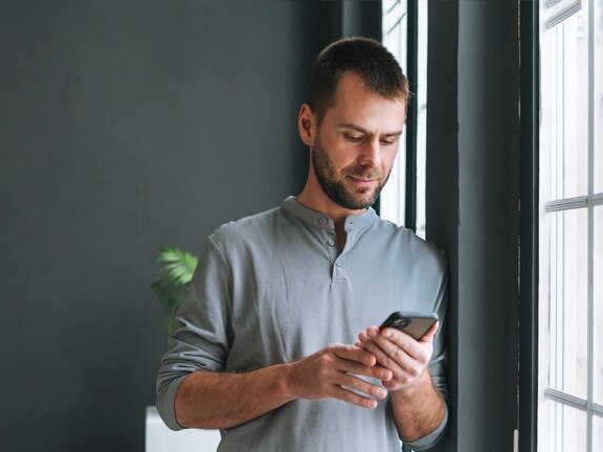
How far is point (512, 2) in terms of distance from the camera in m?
1.84

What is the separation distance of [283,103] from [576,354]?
2983mm

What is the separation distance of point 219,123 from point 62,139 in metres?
0.81

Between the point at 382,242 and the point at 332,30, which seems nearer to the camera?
the point at 382,242

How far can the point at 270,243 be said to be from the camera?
1.77 metres

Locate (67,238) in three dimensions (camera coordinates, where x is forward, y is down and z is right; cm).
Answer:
(419, 6, -120)

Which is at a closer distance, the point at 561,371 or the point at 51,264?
the point at 561,371

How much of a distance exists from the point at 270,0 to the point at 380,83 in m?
2.91

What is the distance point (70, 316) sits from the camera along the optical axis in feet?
13.7

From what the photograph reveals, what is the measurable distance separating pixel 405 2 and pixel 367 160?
1.59m

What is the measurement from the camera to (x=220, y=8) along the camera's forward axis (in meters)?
4.36

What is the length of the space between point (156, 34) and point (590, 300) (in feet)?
10.7

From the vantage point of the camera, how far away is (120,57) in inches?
168

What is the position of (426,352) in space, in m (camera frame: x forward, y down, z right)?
(1.44, 0.22, 0.22)

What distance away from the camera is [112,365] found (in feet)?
13.8

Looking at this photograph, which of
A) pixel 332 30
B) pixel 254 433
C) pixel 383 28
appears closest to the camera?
pixel 254 433

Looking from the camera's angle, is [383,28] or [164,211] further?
[164,211]

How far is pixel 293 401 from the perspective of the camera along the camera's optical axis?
1.64m

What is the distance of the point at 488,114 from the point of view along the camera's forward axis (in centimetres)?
181

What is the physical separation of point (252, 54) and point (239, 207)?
2.70ft

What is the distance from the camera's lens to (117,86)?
4.26m

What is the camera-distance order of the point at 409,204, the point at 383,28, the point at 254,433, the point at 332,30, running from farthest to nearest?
the point at 332,30
the point at 383,28
the point at 409,204
the point at 254,433

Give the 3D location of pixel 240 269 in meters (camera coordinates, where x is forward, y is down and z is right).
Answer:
(1.74, 0.09, -0.13)
